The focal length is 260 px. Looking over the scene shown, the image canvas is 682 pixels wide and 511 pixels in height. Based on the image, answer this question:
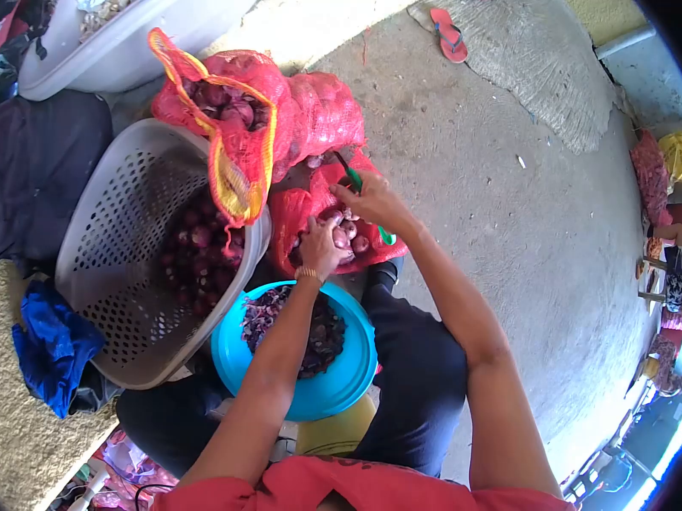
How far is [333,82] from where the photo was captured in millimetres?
512

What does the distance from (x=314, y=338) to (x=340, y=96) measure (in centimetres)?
62.3

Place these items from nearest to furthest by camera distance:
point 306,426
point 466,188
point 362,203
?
point 362,203
point 306,426
point 466,188

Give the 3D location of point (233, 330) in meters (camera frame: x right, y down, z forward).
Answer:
(-0.270, 0.192, 0.612)

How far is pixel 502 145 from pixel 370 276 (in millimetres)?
663

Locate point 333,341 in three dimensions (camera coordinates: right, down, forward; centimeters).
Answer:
(-1.8, 24.4, 72.0)

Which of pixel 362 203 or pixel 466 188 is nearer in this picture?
pixel 362 203

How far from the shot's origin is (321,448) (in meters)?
0.47

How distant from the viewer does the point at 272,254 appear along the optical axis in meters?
0.69

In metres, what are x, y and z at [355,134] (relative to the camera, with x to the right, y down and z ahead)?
(0.042, -0.317, 0.638)

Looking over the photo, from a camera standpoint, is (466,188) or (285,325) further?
(466,188)

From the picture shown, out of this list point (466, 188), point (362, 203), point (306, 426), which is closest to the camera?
point (362, 203)

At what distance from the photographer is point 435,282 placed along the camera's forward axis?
0.32 metres

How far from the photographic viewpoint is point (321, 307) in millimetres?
716

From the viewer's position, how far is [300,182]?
0.69 metres

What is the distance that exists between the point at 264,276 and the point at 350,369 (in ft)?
1.14

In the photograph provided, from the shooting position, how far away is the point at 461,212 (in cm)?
75.0

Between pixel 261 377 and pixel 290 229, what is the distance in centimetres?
40.0

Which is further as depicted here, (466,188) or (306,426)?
(466,188)

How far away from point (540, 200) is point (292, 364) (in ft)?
3.33

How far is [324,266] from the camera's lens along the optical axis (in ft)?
1.55

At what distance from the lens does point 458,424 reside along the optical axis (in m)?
0.26

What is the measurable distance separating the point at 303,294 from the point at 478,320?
0.872ft
